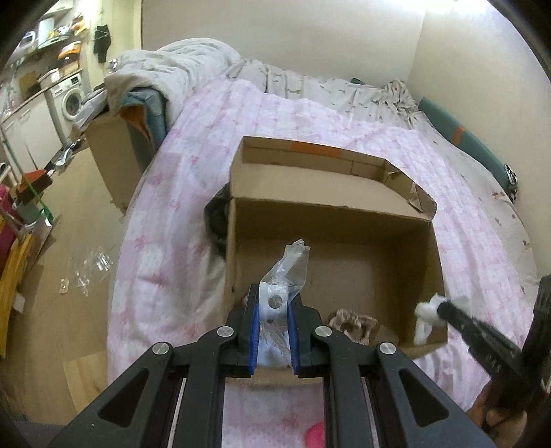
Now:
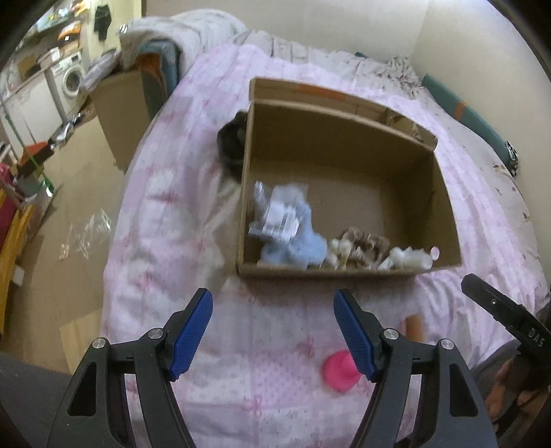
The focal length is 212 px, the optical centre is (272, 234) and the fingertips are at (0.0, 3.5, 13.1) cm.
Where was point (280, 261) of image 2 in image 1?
[266, 357]
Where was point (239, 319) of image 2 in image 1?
[232, 400]
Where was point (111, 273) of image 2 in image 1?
[113, 347]
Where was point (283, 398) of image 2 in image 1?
out of view
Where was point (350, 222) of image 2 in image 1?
[339, 299]
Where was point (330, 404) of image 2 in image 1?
out of view
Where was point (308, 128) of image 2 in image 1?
[295, 216]
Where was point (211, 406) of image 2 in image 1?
out of view
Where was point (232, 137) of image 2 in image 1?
[219, 213]
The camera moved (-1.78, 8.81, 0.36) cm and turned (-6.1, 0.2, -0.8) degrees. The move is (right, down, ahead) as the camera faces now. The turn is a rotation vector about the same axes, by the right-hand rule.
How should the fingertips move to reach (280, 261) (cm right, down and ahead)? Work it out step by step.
Same point in image 1: (266, 357)
Lens distortion: too large to triangulate
Estimated depth ≈ 22.0 cm
Right of the camera = (x − centre x) × depth ÷ focal length = (280 − 272) × 22.0 ÷ 212 = 0.8 cm
Down from the camera = (y − centre y) × depth ÷ focal length = (261 − 234) × 22.0 ÷ 212 = 2.8 cm
From the fingertips = (right, down, depth) − fingertips = (0.8, 2.8, 22.0) − (0.0, 3.5, 13.1) = (0.8, -0.7, 8.9) cm
Between the fingers? no
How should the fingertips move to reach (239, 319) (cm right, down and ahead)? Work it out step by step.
Same point in image 1: (232, 400)
Lens distortion: too large to triangulate
Estimated depth ≈ 21.4 cm
Right of the camera ≈ -3.6 cm
Down from the camera ≈ 9.2 cm
From the fingertips = (right, down, depth) − fingertips = (-3.6, 9.2, 21.4) − (0.0, 3.5, 13.1) = (-3.6, 5.7, 8.3) cm
Between the fingers? no
